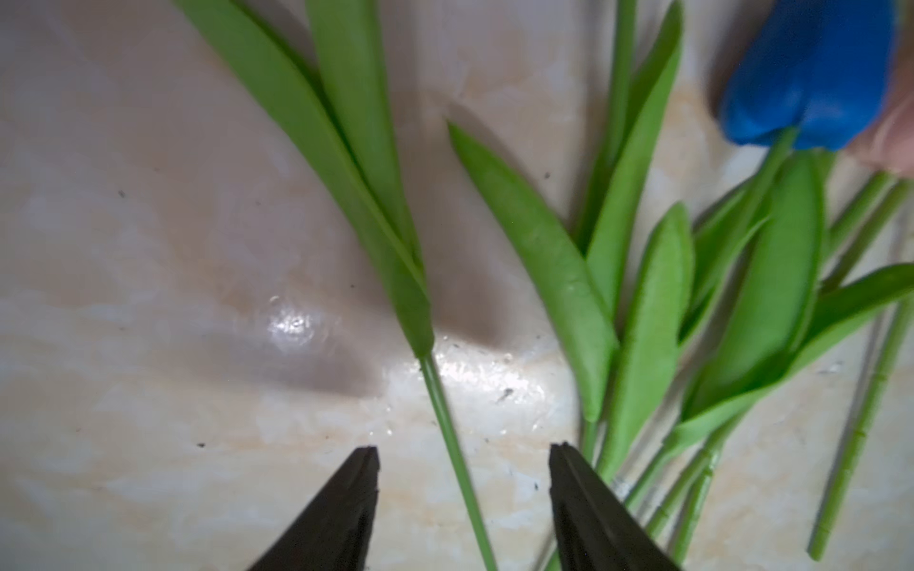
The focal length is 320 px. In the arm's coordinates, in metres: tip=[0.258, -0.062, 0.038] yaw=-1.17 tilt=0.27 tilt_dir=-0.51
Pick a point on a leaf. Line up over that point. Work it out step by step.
Leaf: pixel (544, 246)
Going straight down, the gripper lands at: (446, 402)
Error right in the image ~ 0.030 m
Error up in the image ~ 0.056 m
Image right, in the arm's axes = (cos(yaw), sin(yaw)) = (cos(-1.17), sin(-1.17)) = (0.390, -0.921)
Image up, in the arm's axes = (-sin(yaw), cos(yaw)) = (0.921, 0.390)
Move = error right * image right + error up * image up = 0.030 * (0.390, -0.921) + 0.056 * (0.921, 0.390) = (0.063, -0.006) m
Target = tip + move = (0.258, -0.062) + (0.063, -0.006) = (0.321, -0.068) m
Length of the move = sqrt(0.063**2 + (-0.006)**2) = 0.063 m
Lined up before the move (within 0.02 m)? 0.063 >= 0.02, so no
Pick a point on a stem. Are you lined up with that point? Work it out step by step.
Stem: pixel (842, 486)
Going straight down, the gripper lands at: (446, 402)
Error right in the image ~ 0.233 m
Error up in the image ~ -0.089 m
Image right, in the arm's axes = (cos(yaw), sin(yaw)) = (cos(-1.17), sin(-1.17)) = (0.390, -0.921)
Image up, in the arm's axes = (-sin(yaw), cos(yaw)) = (0.921, 0.390)
Move = error right * image right + error up * image up = 0.233 * (0.390, -0.921) + (-0.089) * (0.921, 0.390) = (0.009, -0.249) m
Target = tip + move = (0.258, -0.062) + (0.009, -0.249) = (0.267, -0.311) m
Length of the move = sqrt(0.009**2 + (-0.249)**2) = 0.249 m
Lined up (within 0.02 m)? 0.249 >= 0.02, so no
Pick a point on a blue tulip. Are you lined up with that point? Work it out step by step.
Blue tulip: pixel (810, 78)
Going straight down, the gripper lands at: (446, 402)
Error right in the image ~ 0.093 m
Error up in the image ~ 0.099 m
Image right, in the arm's axes = (cos(yaw), sin(yaw)) = (cos(-1.17), sin(-1.17)) = (0.390, -0.921)
Image up, in the arm's axes = (-sin(yaw), cos(yaw)) = (0.921, 0.390)
Move = error right * image right + error up * image up = 0.093 * (0.390, -0.921) + 0.099 * (0.921, 0.390) = (0.127, -0.047) m
Target = tip + move = (0.258, -0.062) + (0.127, -0.047) = (0.385, -0.109) m
Length of the move = sqrt(0.127**2 + (-0.047)**2) = 0.135 m
Lined up (within 0.02 m)? 0.135 >= 0.02, so no
